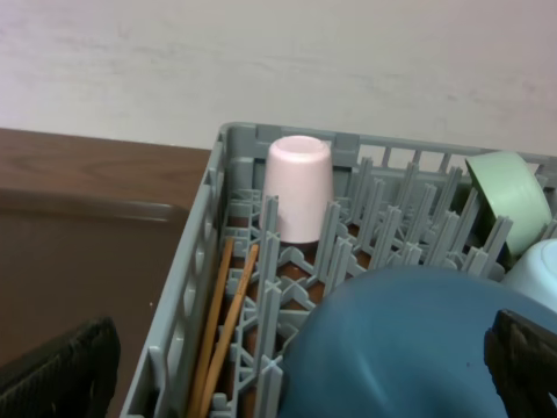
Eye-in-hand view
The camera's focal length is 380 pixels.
Operator: Please compare the point at x=375, y=149 and the point at x=544, y=247 and say which is nearer to the camera.
Robot: the point at x=544, y=247
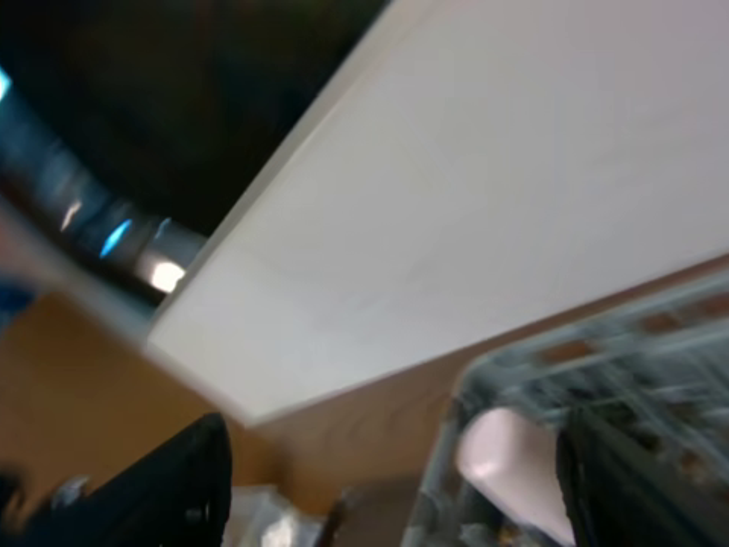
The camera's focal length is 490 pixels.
Operator: Please compare the point at x=302, y=411 and the point at x=722, y=192 and say which is nearer to the camera.
Robot: the point at x=722, y=192
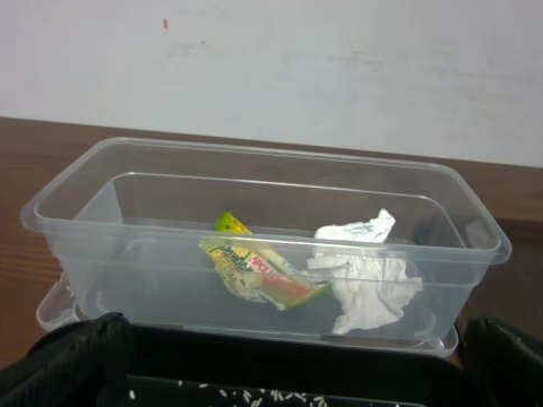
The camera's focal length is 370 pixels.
Operator: Please compare the point at x=487, y=94 and the point at x=298, y=357 and say which is nearer to the camera.
Robot: the point at x=298, y=357
